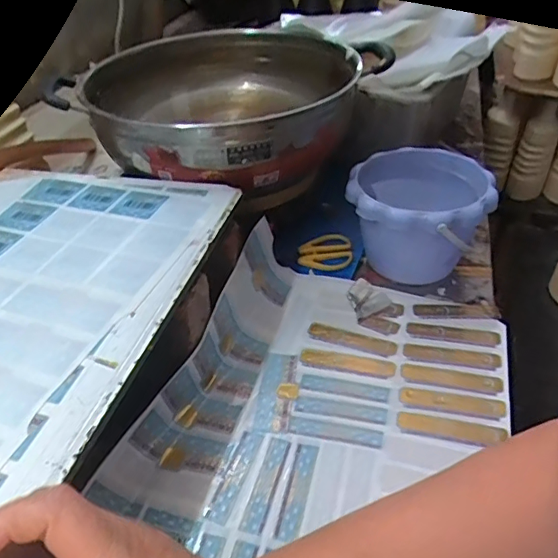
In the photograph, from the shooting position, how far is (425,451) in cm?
44.9

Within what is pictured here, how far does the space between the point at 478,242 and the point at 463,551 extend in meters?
0.45

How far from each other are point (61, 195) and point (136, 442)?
0.27 metres

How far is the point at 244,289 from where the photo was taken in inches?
21.77

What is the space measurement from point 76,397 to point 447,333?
37.0 centimetres

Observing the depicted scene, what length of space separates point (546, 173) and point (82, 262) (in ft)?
3.79

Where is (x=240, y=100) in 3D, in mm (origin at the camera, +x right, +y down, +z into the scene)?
(-53, -245, 728)

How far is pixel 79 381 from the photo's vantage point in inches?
14.23

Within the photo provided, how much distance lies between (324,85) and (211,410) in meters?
0.43

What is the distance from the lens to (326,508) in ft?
1.35

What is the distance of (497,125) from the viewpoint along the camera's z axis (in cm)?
124.5

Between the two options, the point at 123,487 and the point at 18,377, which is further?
the point at 123,487

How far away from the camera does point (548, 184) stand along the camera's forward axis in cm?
128.5

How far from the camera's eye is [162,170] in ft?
1.79

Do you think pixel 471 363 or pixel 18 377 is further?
pixel 471 363

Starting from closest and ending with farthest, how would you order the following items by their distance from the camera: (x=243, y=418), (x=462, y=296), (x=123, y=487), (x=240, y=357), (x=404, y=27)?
(x=123, y=487), (x=243, y=418), (x=240, y=357), (x=462, y=296), (x=404, y=27)

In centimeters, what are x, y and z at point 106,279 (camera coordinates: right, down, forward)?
(-14.2, 0.1, 43.6)

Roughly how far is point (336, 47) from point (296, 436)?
0.46 meters

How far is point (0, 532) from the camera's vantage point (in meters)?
0.22

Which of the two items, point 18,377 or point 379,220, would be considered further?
point 379,220

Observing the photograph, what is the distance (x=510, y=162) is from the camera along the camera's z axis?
1279 millimetres

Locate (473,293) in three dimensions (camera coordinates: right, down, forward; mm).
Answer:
(221, 16, 604)

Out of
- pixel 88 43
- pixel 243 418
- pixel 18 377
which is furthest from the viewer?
pixel 88 43
